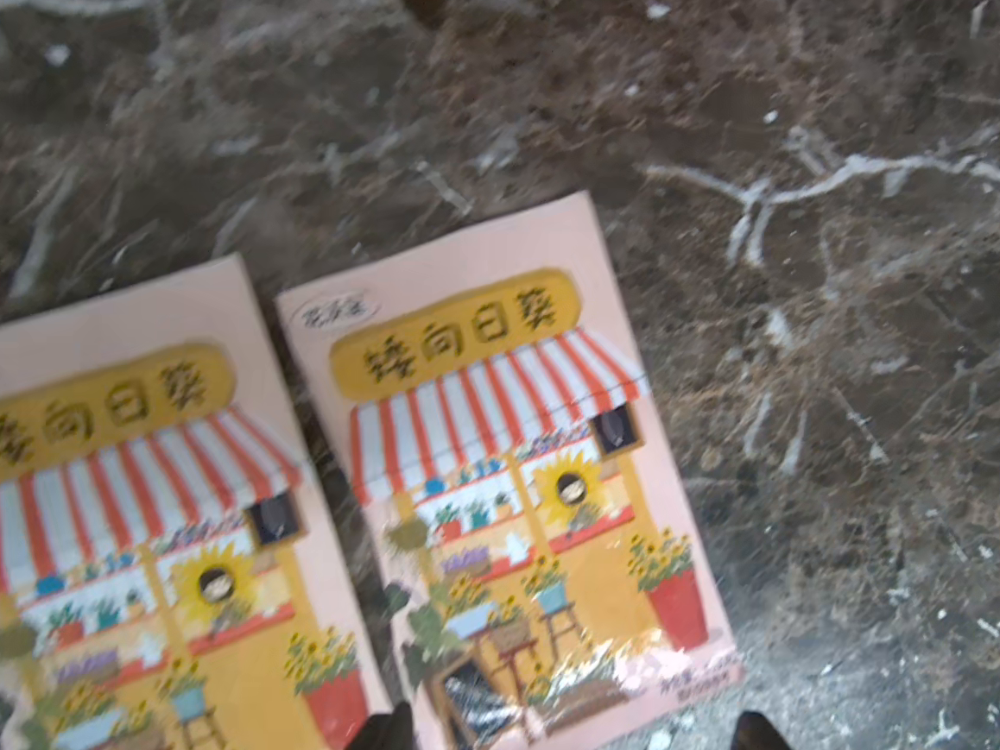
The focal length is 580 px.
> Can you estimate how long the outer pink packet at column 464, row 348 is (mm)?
172 mm
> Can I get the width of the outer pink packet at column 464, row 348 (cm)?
10.5 cm
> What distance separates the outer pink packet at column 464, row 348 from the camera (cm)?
20.1 cm
